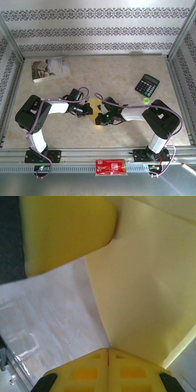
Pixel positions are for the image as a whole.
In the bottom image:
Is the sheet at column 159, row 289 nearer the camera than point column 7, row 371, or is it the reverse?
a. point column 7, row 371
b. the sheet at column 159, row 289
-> b. the sheet at column 159, row 289
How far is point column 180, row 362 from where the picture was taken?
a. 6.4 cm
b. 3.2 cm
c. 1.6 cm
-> a. 6.4 cm
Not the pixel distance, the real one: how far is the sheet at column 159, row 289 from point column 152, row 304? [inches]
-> 0.3 in
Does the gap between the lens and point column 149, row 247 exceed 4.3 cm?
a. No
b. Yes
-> b. Yes
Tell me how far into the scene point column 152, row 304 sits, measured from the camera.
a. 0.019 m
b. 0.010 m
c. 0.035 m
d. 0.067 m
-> d. 0.067 m
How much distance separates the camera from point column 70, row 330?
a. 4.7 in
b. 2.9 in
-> a. 4.7 in
